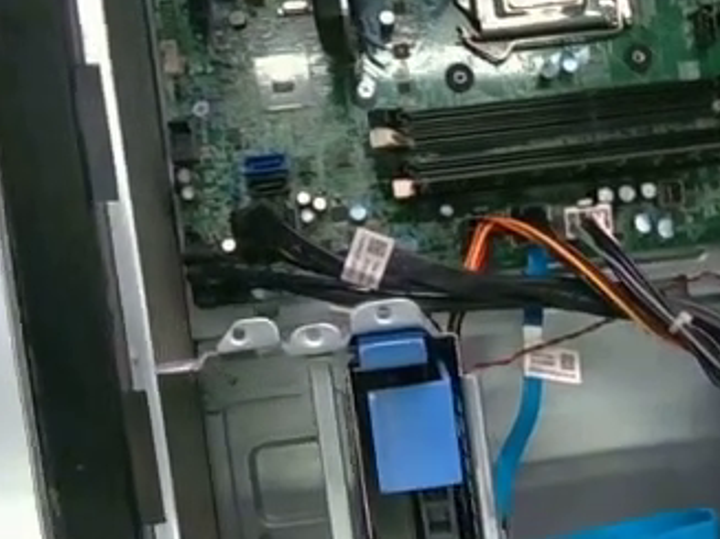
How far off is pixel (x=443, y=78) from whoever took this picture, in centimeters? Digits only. 36.5
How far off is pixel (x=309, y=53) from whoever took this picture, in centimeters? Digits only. 36.7
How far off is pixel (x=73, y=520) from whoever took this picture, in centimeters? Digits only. 20.1
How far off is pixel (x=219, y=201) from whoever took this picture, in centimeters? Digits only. 36.3
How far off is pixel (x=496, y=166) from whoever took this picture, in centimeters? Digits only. 35.4
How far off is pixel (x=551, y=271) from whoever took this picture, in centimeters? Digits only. 32.0
